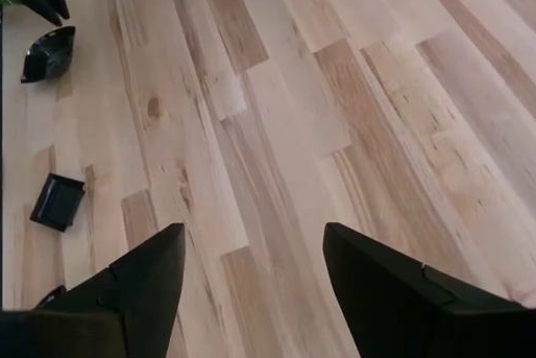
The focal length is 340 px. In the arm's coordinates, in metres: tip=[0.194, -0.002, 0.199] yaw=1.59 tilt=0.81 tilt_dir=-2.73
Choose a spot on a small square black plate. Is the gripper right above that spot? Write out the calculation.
Small square black plate: at (62, 193)
Spot straight below the gripper: (330, 282)
Gap right in the picture ≈ -0.301 m
Gap up in the picture ≈ 0.108 m
Picture right, in the arm's axes = (cos(yaw), sin(yaw)) = (cos(1.59), sin(1.59)) = (-0.019, 1.000)
Picture up, in the arm's axes = (-sin(yaw), cos(yaw)) = (-1.000, -0.019)
Move = gap right × picture right + gap up × picture up = -0.301 × (-0.019, 1.000) + 0.108 × (-1.000, -0.019) = (-0.102, -0.303) m
Target = tip + move = (0.194, -0.002) + (-0.102, -0.303) = (0.092, -0.305) m
Length of the move = √((-0.102)² + (-0.303)²) = 0.320 m
Lined up (within 0.02 m)? 0.320 ≥ 0.02, so no
